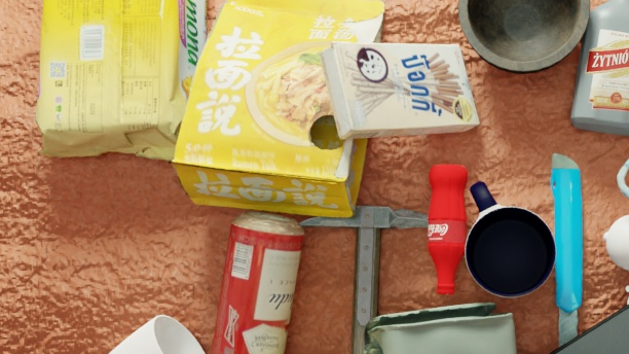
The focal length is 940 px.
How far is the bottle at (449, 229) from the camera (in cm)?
87.6
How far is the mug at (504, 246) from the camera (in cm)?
85.9
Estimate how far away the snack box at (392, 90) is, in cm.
86.4
